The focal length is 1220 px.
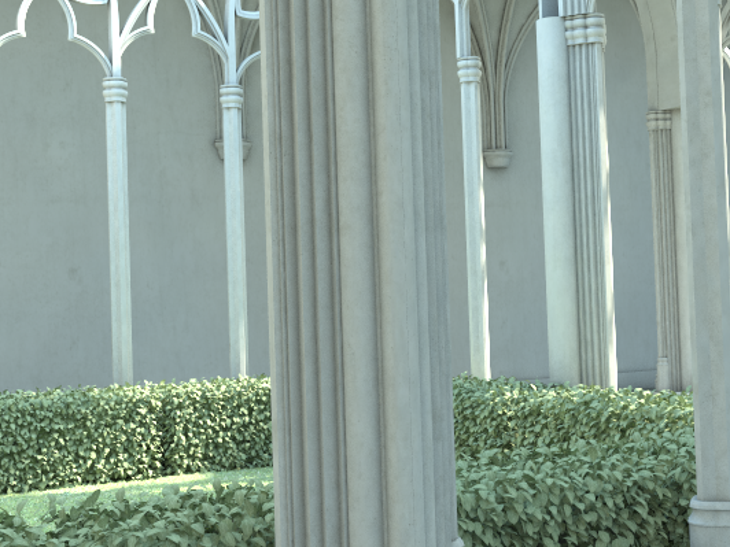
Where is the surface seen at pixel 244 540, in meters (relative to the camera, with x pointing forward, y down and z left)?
(4.45, 0.97, 0.44)

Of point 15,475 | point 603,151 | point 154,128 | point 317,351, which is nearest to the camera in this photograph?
point 317,351

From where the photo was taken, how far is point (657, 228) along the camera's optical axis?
16.0 m

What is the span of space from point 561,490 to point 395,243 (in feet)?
5.66

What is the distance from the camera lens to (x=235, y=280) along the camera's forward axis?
517 inches

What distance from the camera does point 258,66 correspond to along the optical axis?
58.8 ft

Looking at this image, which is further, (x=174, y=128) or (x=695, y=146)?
(x=174, y=128)

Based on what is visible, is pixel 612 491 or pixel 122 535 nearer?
pixel 122 535

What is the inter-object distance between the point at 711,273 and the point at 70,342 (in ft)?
41.6

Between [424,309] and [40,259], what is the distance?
13.0 metres

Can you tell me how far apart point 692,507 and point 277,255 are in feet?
7.09

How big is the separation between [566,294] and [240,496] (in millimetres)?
6133

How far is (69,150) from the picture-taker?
16.6 metres

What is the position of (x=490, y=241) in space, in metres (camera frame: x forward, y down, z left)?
(19.73, -0.51, -2.04)

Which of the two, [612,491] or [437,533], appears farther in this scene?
[612,491]

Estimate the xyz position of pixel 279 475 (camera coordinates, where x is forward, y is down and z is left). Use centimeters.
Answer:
(414, 68, 29)

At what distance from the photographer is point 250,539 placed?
4.75 meters

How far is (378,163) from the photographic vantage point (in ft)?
13.4

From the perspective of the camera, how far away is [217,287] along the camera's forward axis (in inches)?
689

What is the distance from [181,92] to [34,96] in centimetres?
206

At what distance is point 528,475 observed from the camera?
5.16 meters

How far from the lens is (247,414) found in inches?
476

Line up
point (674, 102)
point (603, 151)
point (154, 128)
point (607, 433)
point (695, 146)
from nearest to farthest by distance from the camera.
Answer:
point (695, 146)
point (607, 433)
point (603, 151)
point (674, 102)
point (154, 128)
